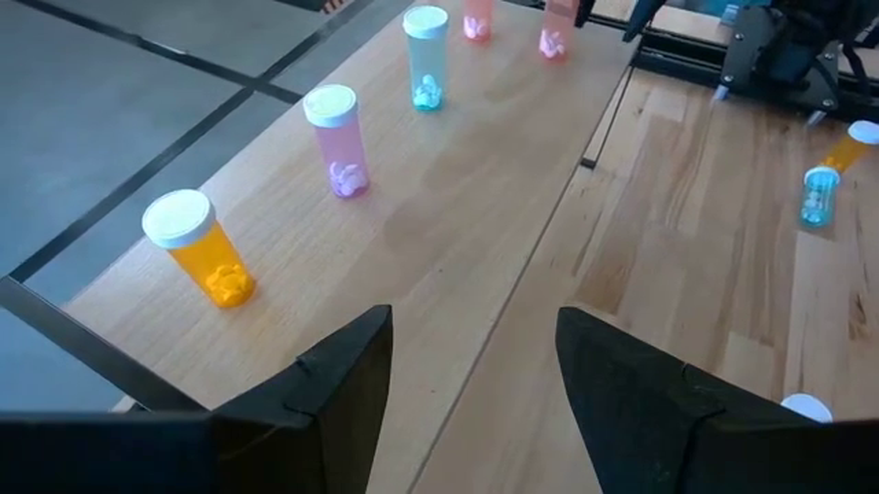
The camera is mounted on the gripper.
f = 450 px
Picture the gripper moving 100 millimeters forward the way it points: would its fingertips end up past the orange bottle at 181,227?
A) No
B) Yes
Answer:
B) Yes
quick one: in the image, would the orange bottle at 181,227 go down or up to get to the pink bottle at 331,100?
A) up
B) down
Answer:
A) up
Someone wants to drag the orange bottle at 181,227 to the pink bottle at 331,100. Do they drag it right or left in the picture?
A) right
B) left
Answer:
A) right
